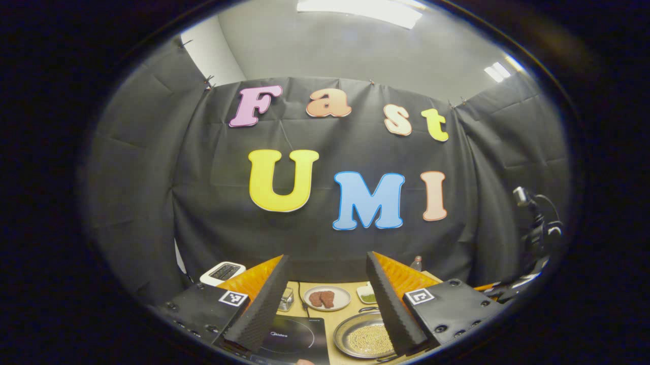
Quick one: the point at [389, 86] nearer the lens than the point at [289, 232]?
no

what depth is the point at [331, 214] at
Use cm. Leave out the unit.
76.7

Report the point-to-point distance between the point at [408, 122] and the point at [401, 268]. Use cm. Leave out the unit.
103.7

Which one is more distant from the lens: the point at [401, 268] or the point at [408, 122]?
point at [408, 122]

